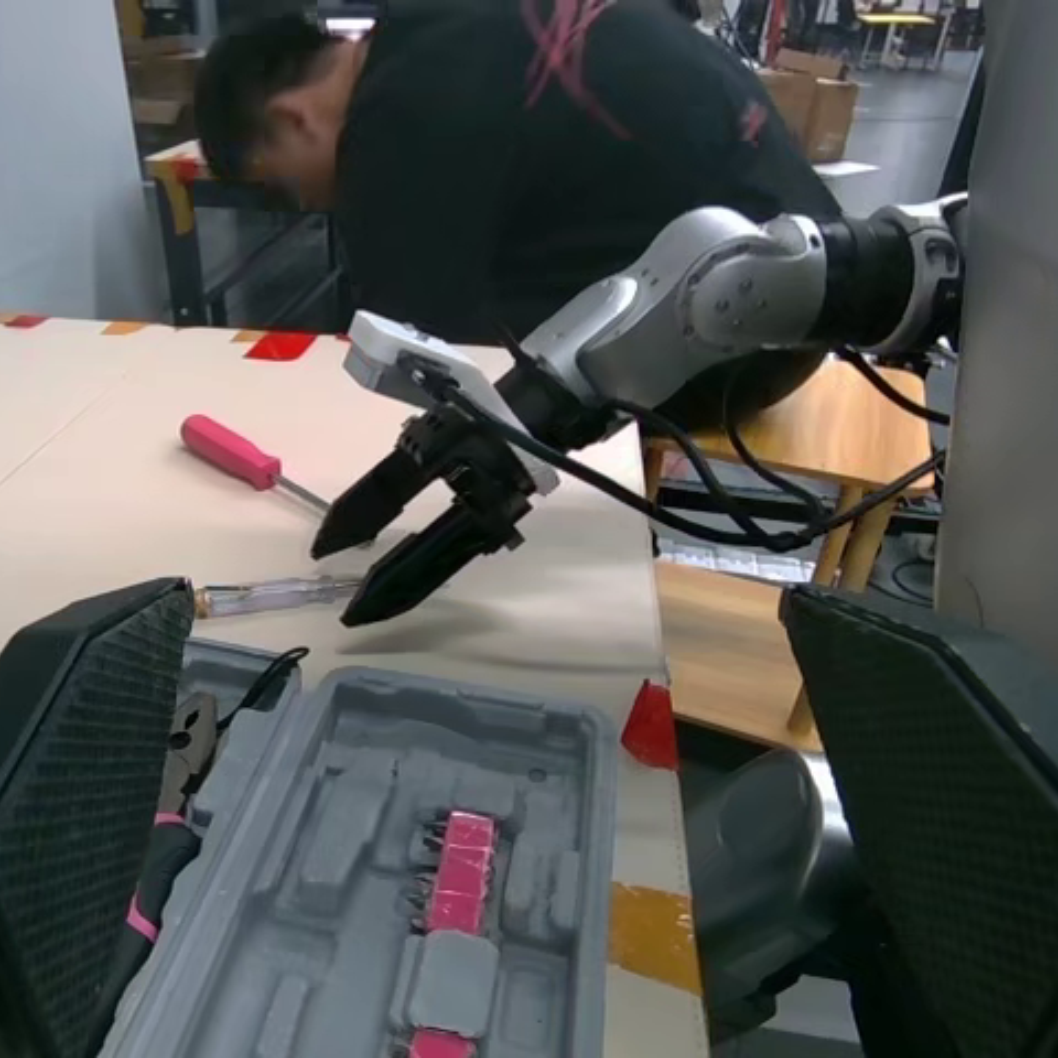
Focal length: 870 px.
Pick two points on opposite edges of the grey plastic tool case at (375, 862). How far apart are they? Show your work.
True size ~ 14.2 cm
Opposite edges: (195, 862), (609, 862)
Size in pixels = 609 - 195 = 414 px
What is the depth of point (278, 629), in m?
0.412
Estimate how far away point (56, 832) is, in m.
0.066
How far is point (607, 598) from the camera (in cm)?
44.3
